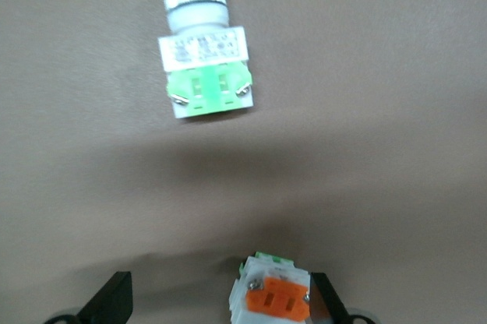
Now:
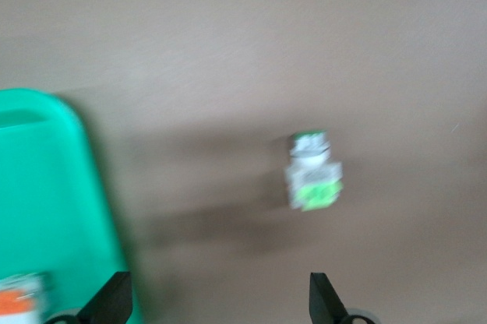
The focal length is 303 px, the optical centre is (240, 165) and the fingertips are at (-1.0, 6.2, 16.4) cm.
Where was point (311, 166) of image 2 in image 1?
[190, 27]
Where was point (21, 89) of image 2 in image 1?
out of view
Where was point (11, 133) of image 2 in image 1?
out of view
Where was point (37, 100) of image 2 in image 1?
out of view
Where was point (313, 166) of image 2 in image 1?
[195, 28]
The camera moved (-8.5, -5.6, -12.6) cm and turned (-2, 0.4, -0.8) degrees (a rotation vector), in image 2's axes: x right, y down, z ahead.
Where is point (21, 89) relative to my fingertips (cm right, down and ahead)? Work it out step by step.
Match in image 1: out of view, so can't triangulate
Depth by eye ≈ 21.0 cm
Right of the camera ≈ -15.4 cm
Down from the camera ≈ -5.3 cm
From the fingertips = (right, down, depth) - fingertips = (-15.4, -5.3, 21.0) - (-1.0, 6.2, 16.4) = (-14.4, -11.5, 4.6) cm
Would closing now pinch that exact spot? no
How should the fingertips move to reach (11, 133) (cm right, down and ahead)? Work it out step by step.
Match in image 1: out of view, so can't triangulate
Depth by eye ≈ 24.0 cm
Right of the camera ≈ -18.4 cm
Down from the camera ≈ -2.6 cm
From the fingertips = (right, down, depth) - fingertips = (-18.4, -2.6, 24.0) - (-1.0, 6.2, 16.4) = (-17.4, -8.8, 7.6) cm
Would closing now pinch that exact spot? no
